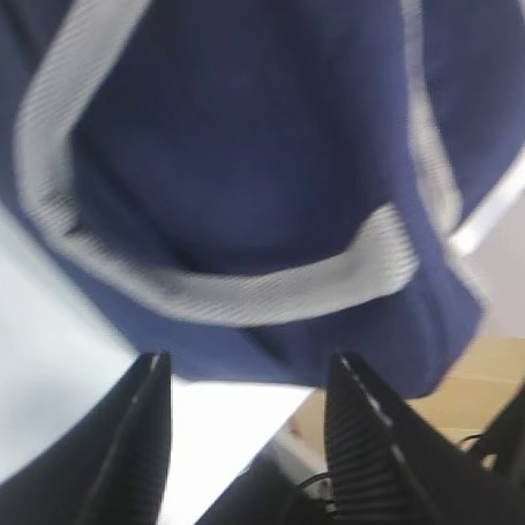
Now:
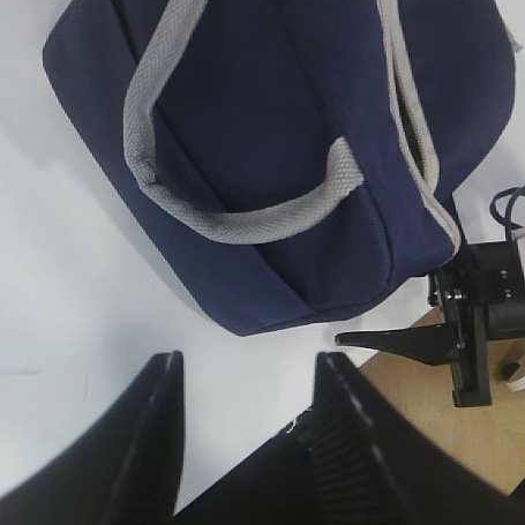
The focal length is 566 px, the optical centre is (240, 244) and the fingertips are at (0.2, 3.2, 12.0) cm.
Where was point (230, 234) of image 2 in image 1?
[199, 308]
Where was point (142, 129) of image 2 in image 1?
[53, 159]
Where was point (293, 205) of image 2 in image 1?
[295, 280]
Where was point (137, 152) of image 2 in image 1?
[48, 189]
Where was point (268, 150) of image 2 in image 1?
[252, 198]
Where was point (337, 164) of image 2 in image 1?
[380, 246]
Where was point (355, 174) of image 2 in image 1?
[407, 260]
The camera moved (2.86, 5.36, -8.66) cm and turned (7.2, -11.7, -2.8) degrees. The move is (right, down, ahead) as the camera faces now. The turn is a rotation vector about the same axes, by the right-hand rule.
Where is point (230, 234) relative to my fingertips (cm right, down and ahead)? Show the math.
In image 1: (199, 308)
Lens distortion: small
Corrected for the turn = (199, 308) rotated by (-7.2, 11.7, 2.8) degrees = (311, 383)
Shift in y = 383 - 234 = 149 px
Pixels from centre = 383 - 244 = 139 px
Depth = (focal length * move down - pixels from centre * move ahead) / shift = (566 * 5.36 - 139 * (-8.66)) / 149 = (3033.76 - (-1203.74)) / 149 = 4237.5 / 149 = 28.4 cm
Right of the camera = (x - centre x) * depth / focal length = (230 - 240) * 28.4 / 566 = -0.5 cm
Down from the camera = (y - centre y) * depth / focal length = (234 - 244) * 28.4 / 566 = -0.5 cm
Offset = (right, down, depth) - fingertips = (-0.5, -0.5, 28.4) - (0.2, 3.2, 12.0) = (-0.7, -3.7, 16.4) cm
If I closed now, would that point be between the fingertips? no
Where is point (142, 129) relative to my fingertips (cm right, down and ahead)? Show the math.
In image 1: (53, 159)
Lens distortion: small
Corrected for the turn = (53, 159) rotated by (-7.2, 11.7, 2.8) degrees = (179, 227)
Shift in y = 227 - 129 = 98 px
Pixels from centre = 227 - 244 = -17 px
Depth = (focal length * move down - pixels from centre * move ahead) / shift = (566 * 5.36 - (-17) * (-8.66)) / 98 = (3033.76 - 147.22) / 98 = 2886.54 / 98 = 29.5 cm
Right of the camera = (x - centre x) * depth / focal length = (142 - 240) * 29.5 / 566 = -5.1 cm
Down from the camera = (y - centre y) * depth / focal length = (129 - 244) * 29.5 / 566 = -6.0 cm
Offset = (right, down, depth) - fingertips = (-5.1, -6.0, 29.5) - (0.2, 3.2, 12.0) = (-5.3, -9.2, 17.5) cm
If I closed now, would that point be between the fingertips? no
